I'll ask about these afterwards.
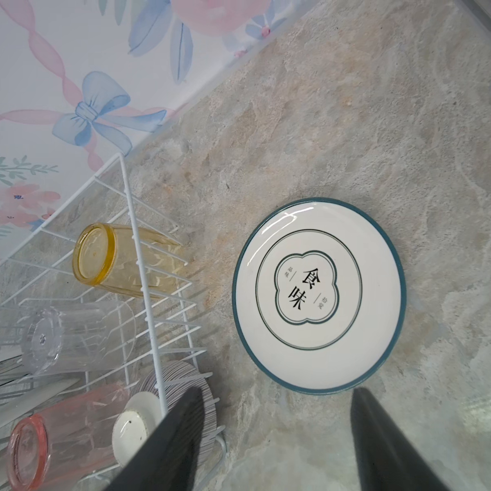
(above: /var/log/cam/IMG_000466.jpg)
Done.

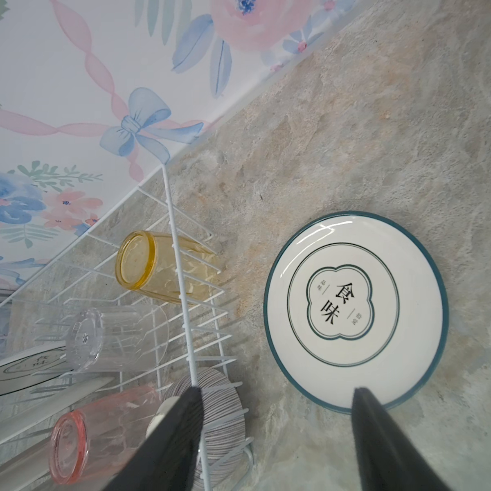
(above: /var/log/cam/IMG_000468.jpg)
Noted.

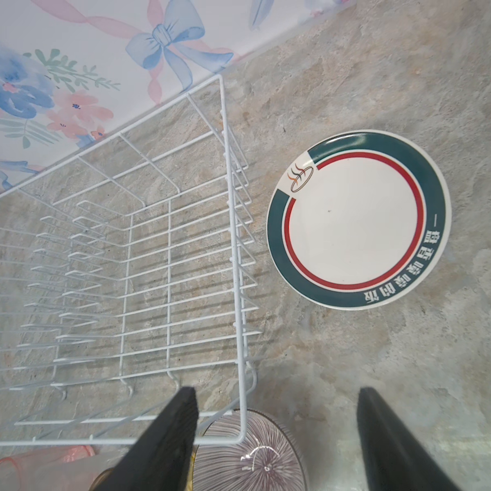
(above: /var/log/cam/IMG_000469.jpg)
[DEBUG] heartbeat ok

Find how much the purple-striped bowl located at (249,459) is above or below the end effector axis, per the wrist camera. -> Nudge it 226 mm down.
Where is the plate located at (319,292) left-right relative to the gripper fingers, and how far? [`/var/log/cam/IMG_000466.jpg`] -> Should be 46 mm right.
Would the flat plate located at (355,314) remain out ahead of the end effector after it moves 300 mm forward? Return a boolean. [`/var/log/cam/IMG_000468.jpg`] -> false
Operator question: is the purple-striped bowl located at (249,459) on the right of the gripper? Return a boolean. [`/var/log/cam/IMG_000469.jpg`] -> false
